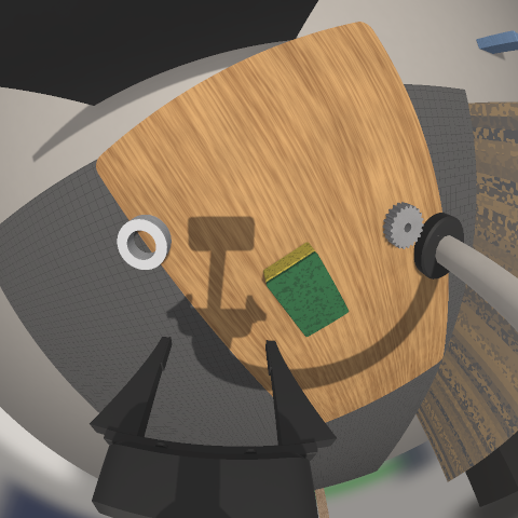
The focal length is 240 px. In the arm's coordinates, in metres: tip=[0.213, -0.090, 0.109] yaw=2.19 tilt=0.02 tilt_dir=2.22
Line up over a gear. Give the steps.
Gear: at (398, 221)
Spot straight below the gripper: (224, 259)
Offset right in the picture ≈ 0.191 m
Offset up in the picture ≈ 0.056 m
Picture right, in the arm's axes = (cos(yaw), sin(yaw)) = (cos(2.19), sin(2.19)) = (-0.580, 0.814)
Picture up, in the arm's axes = (-sin(yaw), cos(yaw)) = (-0.814, -0.580)
Move = offset right × picture right + offset up × picture up = 0.191 × (-0.580, 0.814) + 0.056 × (-0.814, -0.580) = (-0.156, 0.123) m
New position = tip + move = (0.213, -0.090) + (-0.156, 0.123) = (0.057, 0.033) m
Distance to move = √((-0.156)² + 0.123²) = 0.199 m
Already lined up (within 0.02 m)? 0.199 ≥ 0.02, so no
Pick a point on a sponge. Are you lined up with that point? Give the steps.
Sponge: at (305, 289)
Spot straight below the gripper: (224, 259)
Offset right in the picture ≈ 0.082 m
Offset up in the picture ≈ -0.017 m
Picture right, in the arm's axes = (cos(yaw), sin(yaw)) = (cos(2.19), sin(2.19)) = (-0.580, 0.814)
Picture up, in the arm's axes = (-sin(yaw), cos(yaw)) = (-0.814, -0.580)
Move = offset right × picture right + offset up × picture up = 0.082 × (-0.580, 0.814) + (-0.017) × (-0.814, -0.580) = (-0.034, 0.077) m
New position = tip + move = (0.213, -0.090) + (-0.034, 0.077) = (0.179, -0.013) m
Distance to move = √((-0.034)² + 0.077²) = 0.084 m
Lined up (within 0.02 m)? 0.084 ≥ 0.02, so no
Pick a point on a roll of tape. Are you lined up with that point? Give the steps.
Roll of tape: at (135, 251)
Spot straight below the gripper: (224, 259)
Offset right in the picture ≈ -0.096 m
Offset up in the picture ≈ 0.012 m
Picture right, in the arm's axes = (cos(yaw), sin(yaw)) = (cos(2.19), sin(2.19)) = (-0.580, 0.814)
Picture up, in the arm's axes = (-sin(yaw), cos(yaw)) = (-0.814, -0.580)
Move = offset right × picture right + offset up × picture up = -0.096 × (-0.580, 0.814) + 0.012 × (-0.814, -0.580) = (0.046, -0.085) m
New position = tip + move = (0.213, -0.090) + (0.046, -0.085) = (0.259, -0.175) m
Distance to move = √(0.046² + (-0.085)²) = 0.097 m
Lined up (within 0.02 m)? 0.097 ≥ 0.02, so no
